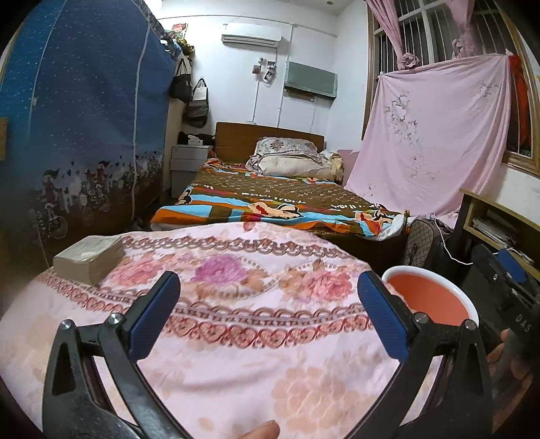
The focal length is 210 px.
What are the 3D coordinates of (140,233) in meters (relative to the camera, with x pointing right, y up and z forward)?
(-0.273, -0.040, 0.389)

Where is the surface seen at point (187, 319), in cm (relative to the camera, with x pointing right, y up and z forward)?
(-8.5, -11.2, 19.2)

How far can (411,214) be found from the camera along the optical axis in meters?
1.179

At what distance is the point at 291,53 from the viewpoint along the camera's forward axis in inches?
86.87

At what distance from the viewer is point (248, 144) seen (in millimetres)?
2485

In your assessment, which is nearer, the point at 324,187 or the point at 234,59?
the point at 324,187

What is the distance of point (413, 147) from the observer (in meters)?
1.173

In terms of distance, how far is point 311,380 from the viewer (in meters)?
0.130

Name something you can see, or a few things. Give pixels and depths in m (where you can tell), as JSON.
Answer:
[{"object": "flat cardboard box", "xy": [88, 258]}, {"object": "pink floral cloth", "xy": [243, 304], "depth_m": 0.232}, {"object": "blue fabric wardrobe", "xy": [78, 118]}, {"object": "patterned cover", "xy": [270, 199], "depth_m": 1.179}]

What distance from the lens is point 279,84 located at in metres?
2.357

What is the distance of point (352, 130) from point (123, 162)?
2178 millimetres

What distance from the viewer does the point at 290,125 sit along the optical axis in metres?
2.570

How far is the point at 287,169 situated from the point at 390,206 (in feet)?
3.587

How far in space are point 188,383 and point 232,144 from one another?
257.4 centimetres

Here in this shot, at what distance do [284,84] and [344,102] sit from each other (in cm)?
80.2

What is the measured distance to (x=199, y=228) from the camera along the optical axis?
0.404 metres

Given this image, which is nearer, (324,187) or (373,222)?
(373,222)

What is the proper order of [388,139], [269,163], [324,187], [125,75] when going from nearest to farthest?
[125,75], [388,139], [324,187], [269,163]
